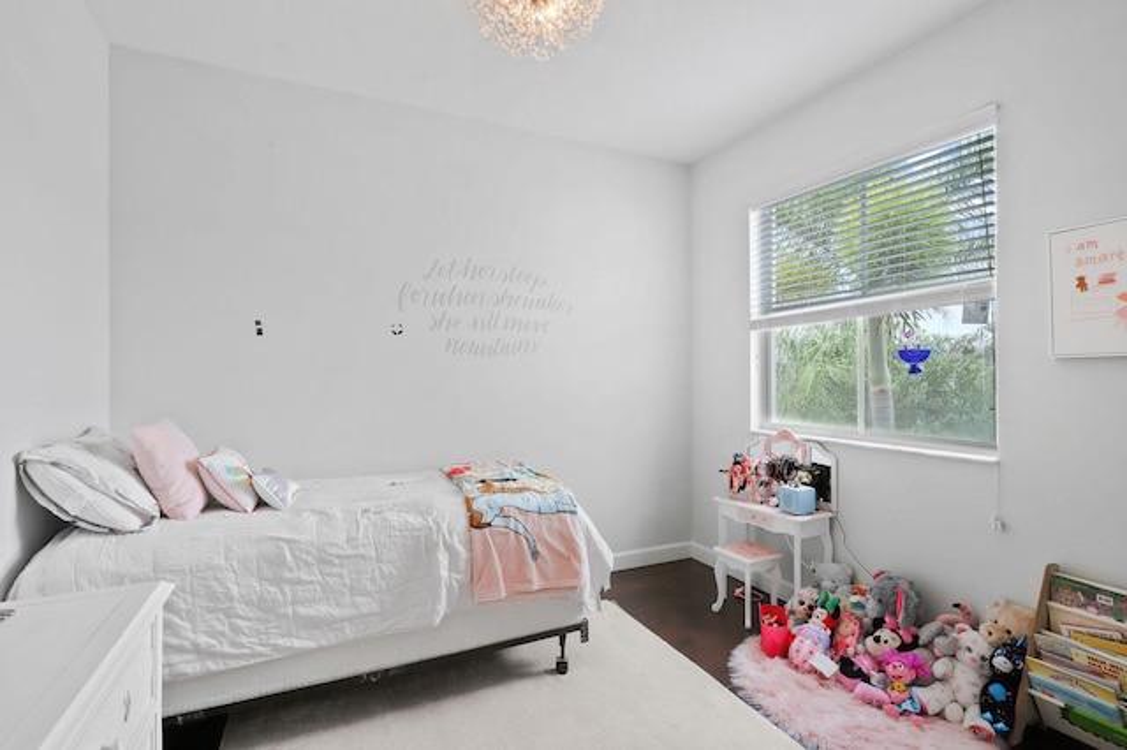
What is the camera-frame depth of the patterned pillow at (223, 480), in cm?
213.9
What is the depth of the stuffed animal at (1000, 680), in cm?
193.0
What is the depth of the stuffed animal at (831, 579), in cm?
265.8
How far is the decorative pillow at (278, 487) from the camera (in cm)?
222.8
